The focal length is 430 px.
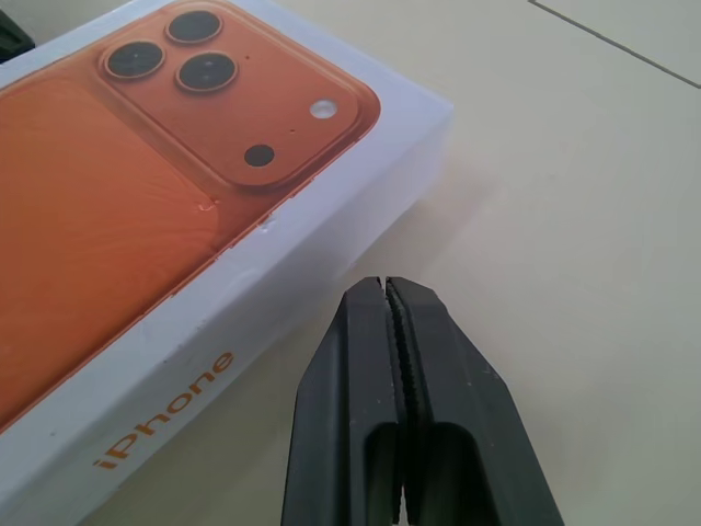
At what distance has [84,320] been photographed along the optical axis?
81 mm

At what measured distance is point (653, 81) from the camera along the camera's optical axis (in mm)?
164

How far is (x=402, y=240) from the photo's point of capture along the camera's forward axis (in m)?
0.127

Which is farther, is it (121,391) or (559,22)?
(559,22)

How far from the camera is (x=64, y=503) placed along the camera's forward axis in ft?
0.260

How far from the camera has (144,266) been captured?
0.294ft

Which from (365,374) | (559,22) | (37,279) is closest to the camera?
(365,374)

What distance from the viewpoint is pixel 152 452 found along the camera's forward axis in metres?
0.089

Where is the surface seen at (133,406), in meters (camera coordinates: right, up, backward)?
(-0.038, -0.026, -0.078)

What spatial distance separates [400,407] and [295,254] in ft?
0.138

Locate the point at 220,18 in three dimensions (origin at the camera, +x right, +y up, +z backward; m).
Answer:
(-0.036, 0.072, -0.126)

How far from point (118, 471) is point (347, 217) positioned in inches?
2.78

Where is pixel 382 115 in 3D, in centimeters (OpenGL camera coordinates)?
(1.0, 3.7, -10.8)

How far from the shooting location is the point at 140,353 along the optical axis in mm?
78

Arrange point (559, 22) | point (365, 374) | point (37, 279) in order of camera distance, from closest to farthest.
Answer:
point (365, 374), point (37, 279), point (559, 22)

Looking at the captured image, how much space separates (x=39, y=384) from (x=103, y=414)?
14 millimetres

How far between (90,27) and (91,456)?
0.119 meters

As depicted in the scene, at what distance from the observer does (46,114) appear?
0.111 metres

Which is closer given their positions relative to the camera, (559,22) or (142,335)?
(142,335)

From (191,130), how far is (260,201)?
29 mm

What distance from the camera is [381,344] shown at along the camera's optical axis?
0.068 meters

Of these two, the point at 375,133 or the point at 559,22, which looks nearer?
the point at 375,133

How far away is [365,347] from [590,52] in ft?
0.564
